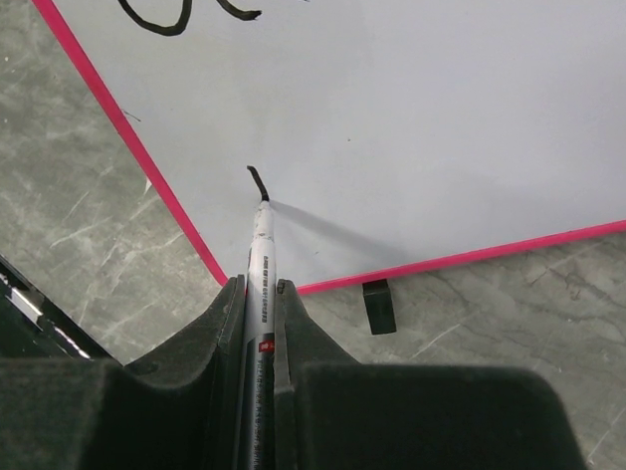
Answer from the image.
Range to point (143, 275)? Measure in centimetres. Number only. 27.0
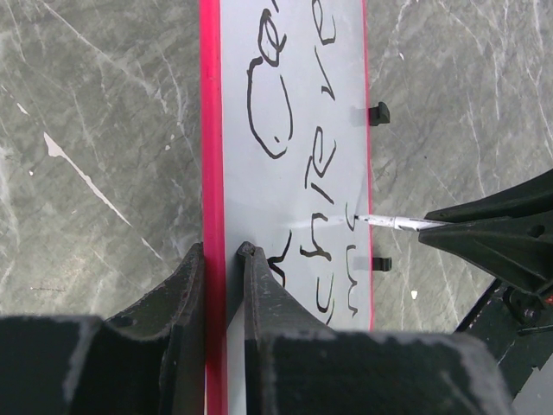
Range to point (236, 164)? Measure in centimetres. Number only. 13.9
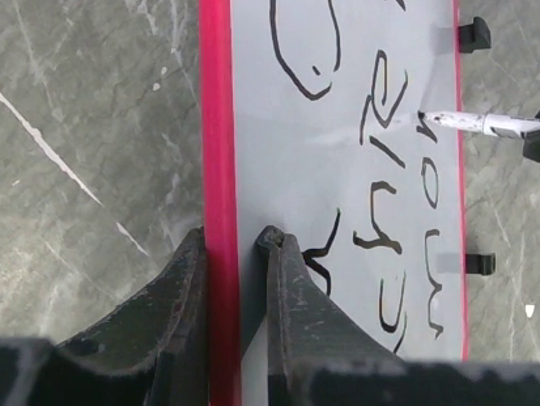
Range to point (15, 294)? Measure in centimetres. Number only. 31.0
